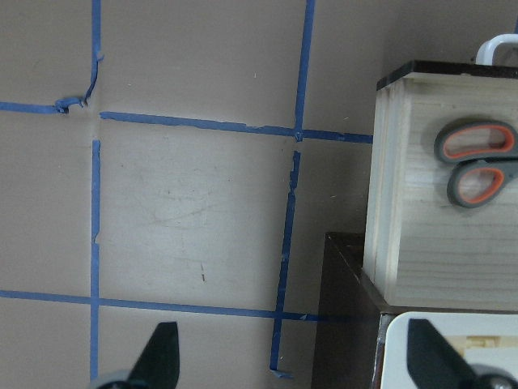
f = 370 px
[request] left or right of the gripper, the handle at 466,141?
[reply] right
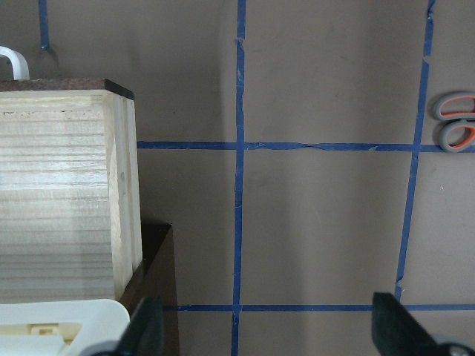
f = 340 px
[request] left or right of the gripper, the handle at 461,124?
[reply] right
